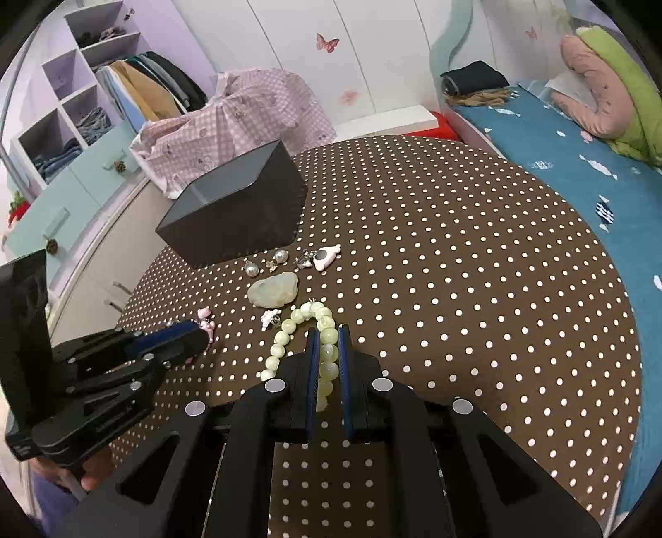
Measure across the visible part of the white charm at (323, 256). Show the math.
Real span ≈ 2.2 cm
Endpoints: (314, 267), (333, 246)
Span in pixels = √((333 - 314)² + (267 - 246)²) = 28 px
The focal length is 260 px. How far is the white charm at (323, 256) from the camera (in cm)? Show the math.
Distance from the camera = focal length × real span / span in pixels = 260 × 2.2 / 28 = 20.4 cm
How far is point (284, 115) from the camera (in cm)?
88.6
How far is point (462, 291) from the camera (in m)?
0.140
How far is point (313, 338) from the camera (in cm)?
10.9
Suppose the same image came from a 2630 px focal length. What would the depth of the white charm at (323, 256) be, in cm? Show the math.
Distance from the camera = focal length × real span / span in pixels = 2630 × 2.2 / 28 = 206.6 cm
